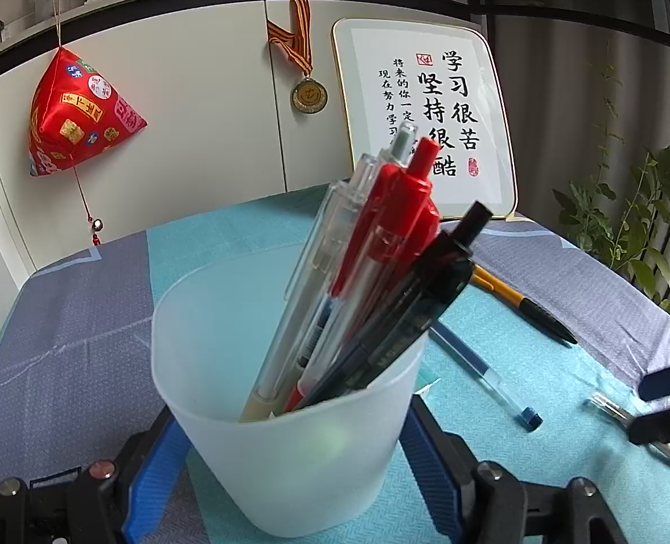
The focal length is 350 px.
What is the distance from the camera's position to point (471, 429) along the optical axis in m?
0.154

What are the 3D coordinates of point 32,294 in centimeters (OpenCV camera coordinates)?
(-32.1, 1.4, 26.9)

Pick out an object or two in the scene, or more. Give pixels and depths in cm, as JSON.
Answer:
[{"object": "red hanging ornament", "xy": [77, 115], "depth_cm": 32.3}, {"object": "medal", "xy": [308, 94], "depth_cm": 57.5}, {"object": "frosted plastic cup", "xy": [299, 423], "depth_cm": 6.5}]

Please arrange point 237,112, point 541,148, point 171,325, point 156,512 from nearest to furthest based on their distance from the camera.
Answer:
1. point 156,512
2. point 171,325
3. point 237,112
4. point 541,148

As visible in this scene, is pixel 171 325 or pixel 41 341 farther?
pixel 41 341

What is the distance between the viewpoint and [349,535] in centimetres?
11.2

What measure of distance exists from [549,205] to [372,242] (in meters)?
0.841

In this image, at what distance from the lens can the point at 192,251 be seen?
1.046 ft

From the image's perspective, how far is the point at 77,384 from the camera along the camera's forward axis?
174mm

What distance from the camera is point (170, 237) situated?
35.3 centimetres

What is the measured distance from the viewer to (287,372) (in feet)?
0.315

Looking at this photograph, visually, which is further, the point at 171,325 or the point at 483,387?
the point at 483,387

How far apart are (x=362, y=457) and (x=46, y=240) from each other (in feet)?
2.168

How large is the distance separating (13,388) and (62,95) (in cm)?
36.3

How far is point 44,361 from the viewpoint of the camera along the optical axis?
18.9cm

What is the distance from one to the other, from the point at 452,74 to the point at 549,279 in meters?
0.244

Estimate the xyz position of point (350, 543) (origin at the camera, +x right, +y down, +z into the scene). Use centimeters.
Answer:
(0.9, 10.7, 10.9)

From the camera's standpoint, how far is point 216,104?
518 millimetres
